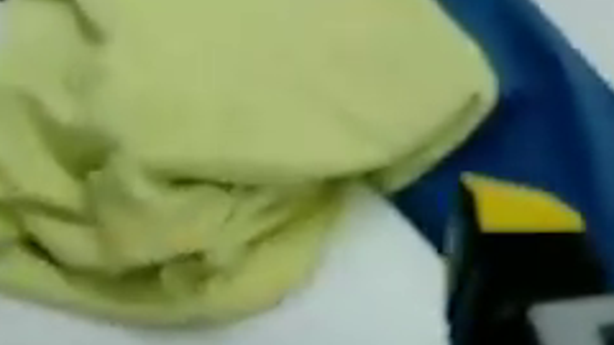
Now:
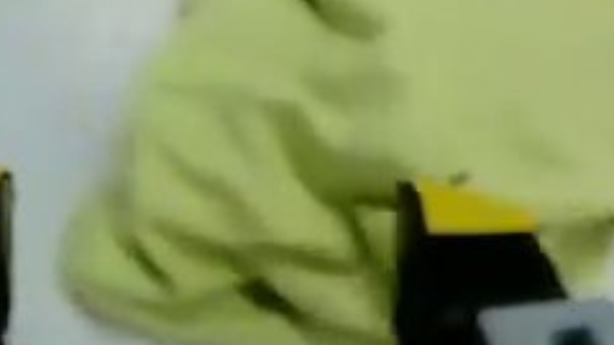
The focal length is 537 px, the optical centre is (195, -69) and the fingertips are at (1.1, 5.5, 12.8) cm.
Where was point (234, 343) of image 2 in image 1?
[21, 285]
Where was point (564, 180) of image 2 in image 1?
[291, 152]
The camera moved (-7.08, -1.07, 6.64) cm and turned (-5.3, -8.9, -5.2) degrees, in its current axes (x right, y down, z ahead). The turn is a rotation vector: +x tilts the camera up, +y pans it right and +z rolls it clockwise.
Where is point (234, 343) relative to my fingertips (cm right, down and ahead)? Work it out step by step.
In image 1: (21, 285)
Lens distortion: too large to triangulate
Depth by eye: about 13.7 cm
Right of the camera: about 1.2 cm
Down from the camera: about 13.4 cm
Offset = (right, down, depth) - fingertips = (1.2, 13.4, 13.7) - (1.1, 5.5, 12.8) = (0.1, 7.9, 0.9) cm
Between the fingers? no
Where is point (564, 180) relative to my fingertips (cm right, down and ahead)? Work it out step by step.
In image 1: (291, 152)
Lens distortion: too large to triangulate
Depth by eye: about 15.4 cm
Right of the camera: about 14.1 cm
Down from the camera: about 9.5 cm
Offset = (right, down, depth) - fingertips = (14.1, 9.5, 15.4) - (1.1, 5.5, 12.8) = (13.0, 4.0, 2.6) cm
Between the fingers? no
